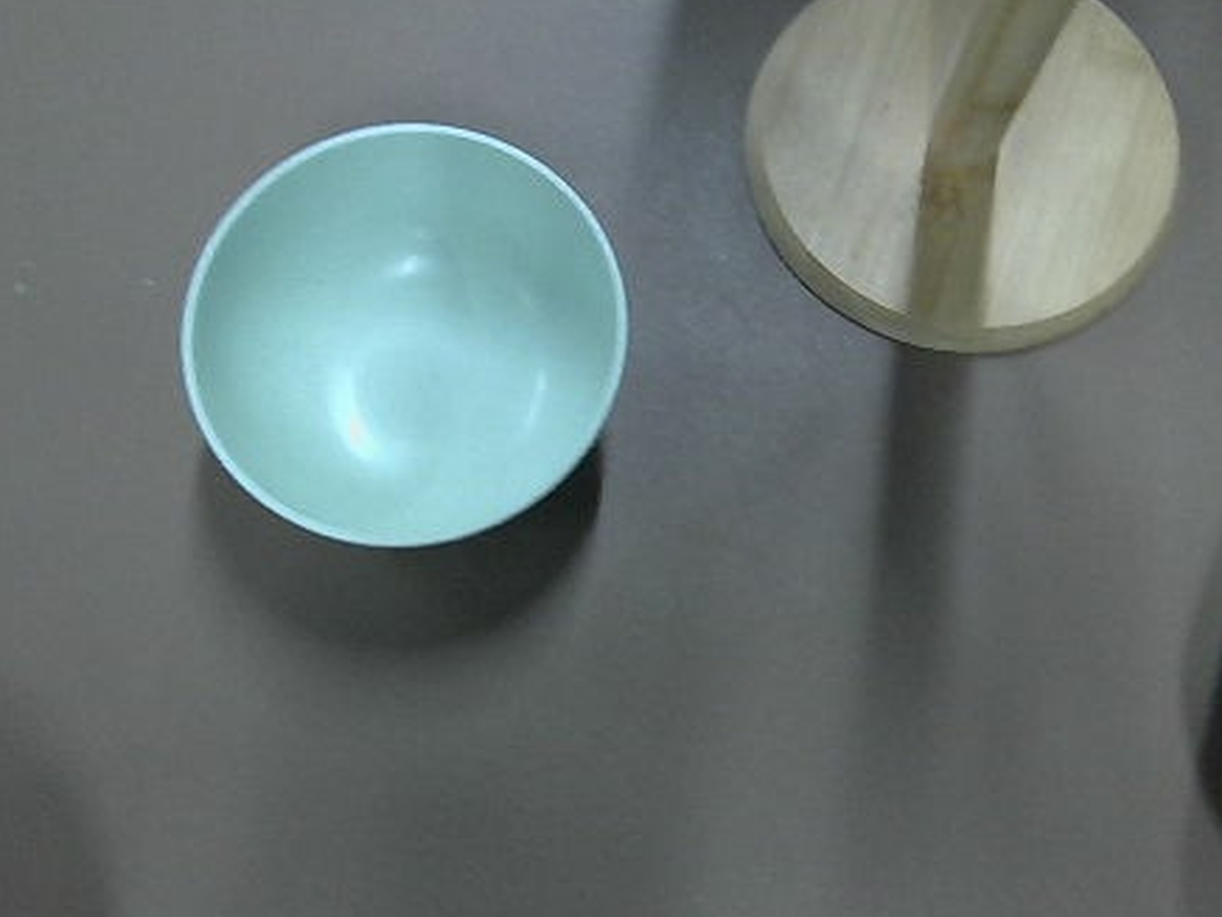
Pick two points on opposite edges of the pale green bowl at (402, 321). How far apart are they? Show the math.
Actual size ~ 13.4 cm
Edge pixels: (183, 335), (626, 335)
Size in pixels = 626 - 183 = 443 px
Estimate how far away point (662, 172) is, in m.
0.462
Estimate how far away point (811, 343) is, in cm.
44.2
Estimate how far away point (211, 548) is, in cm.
43.0
